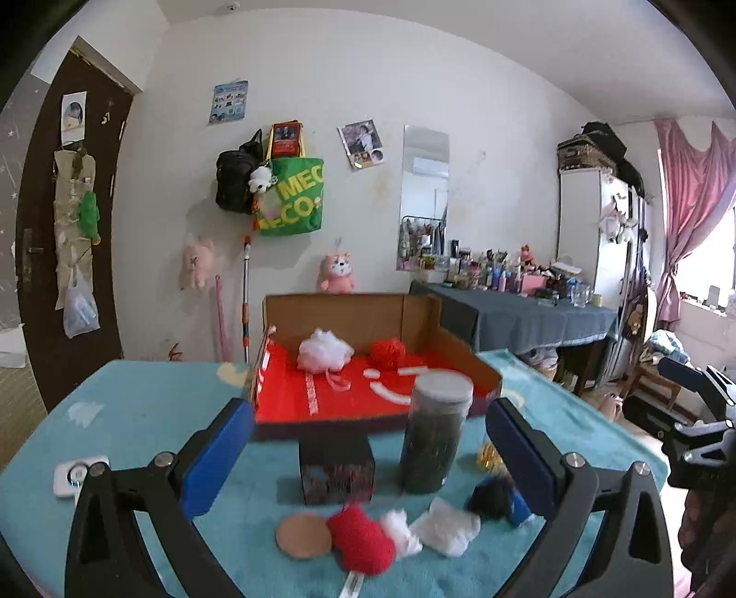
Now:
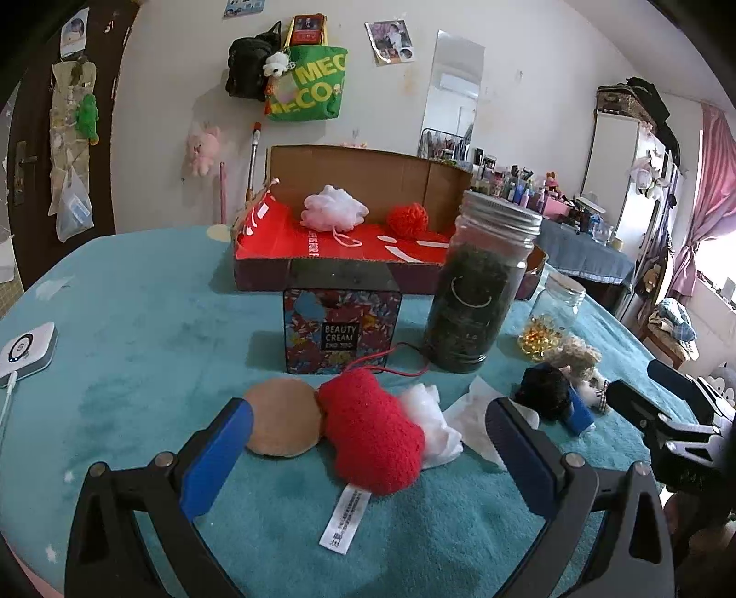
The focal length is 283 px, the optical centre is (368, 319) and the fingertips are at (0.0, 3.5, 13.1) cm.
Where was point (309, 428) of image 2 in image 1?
[325, 542]
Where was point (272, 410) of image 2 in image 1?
[300, 533]
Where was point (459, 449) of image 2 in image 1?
[419, 548]
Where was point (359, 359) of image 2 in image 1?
[353, 497]
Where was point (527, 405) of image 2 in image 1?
[475, 511]
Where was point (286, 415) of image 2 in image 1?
[310, 536]
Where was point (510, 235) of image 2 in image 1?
[449, 409]
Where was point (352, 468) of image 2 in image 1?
[352, 563]
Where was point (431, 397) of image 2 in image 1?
[400, 518]
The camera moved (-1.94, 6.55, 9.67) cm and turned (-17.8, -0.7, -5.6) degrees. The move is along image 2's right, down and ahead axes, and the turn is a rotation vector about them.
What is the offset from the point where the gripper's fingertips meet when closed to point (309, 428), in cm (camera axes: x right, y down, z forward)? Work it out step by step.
Same point in image 1: (325, 542)
Lens distortion: too large to triangulate
Estimated depth ≈ 14.1 cm
Right of the camera ≈ -3.1 cm
Down from the camera ≈ 5.8 cm
From the fingertips = (right, down, depth) - fingertips = (-3.1, 5.8, 14.1) - (0.0, 3.5, 13.1) = (-3.1, 2.3, 1.0) cm
Would closing now pinch that exact spot? no
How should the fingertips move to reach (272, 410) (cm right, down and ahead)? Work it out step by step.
Same point in image 1: (300, 533)
Lens distortion: too large to triangulate
Estimated depth ≈ 14.4 cm
Right of the camera ≈ -5.3 cm
Down from the camera ≈ 5.1 cm
From the fingertips = (right, down, depth) - fingertips = (-5.3, 5.1, 14.4) - (0.0, 3.5, 13.1) = (-5.3, 1.6, 1.3) cm
Would closing now pinch that exact spot? no
